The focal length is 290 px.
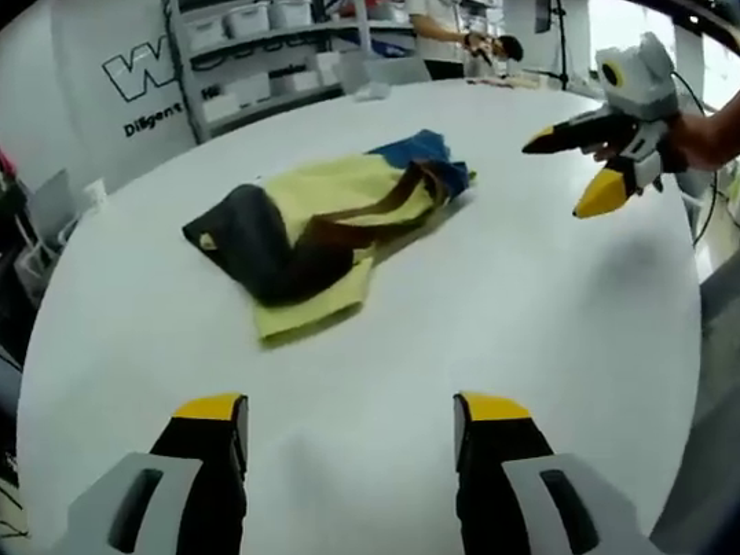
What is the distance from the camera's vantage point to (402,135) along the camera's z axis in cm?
50.6

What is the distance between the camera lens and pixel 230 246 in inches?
9.59

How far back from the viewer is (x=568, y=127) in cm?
19.6

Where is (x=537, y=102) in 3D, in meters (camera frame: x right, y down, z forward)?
(0.620, -0.628, 0.795)

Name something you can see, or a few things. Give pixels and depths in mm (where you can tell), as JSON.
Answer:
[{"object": "person", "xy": [442, 19]}, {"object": "round white table", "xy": [517, 308], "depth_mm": 188}]

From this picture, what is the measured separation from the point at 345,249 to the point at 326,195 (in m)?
0.087

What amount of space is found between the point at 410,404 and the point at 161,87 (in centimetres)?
273.4

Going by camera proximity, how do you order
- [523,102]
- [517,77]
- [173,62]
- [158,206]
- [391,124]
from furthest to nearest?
[173,62], [517,77], [523,102], [391,124], [158,206]

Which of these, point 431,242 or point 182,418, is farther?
point 431,242

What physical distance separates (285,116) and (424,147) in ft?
2.490

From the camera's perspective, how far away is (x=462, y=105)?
2.360 ft

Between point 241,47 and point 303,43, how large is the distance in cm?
65.3

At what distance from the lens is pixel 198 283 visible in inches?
9.74

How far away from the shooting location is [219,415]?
0.276 ft

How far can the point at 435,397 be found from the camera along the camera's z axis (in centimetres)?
15.2

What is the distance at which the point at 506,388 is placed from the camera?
0.148 meters

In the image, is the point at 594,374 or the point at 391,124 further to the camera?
the point at 391,124

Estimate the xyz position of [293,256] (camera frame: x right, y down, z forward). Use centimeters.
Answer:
(-5.8, -1.6, 21.8)
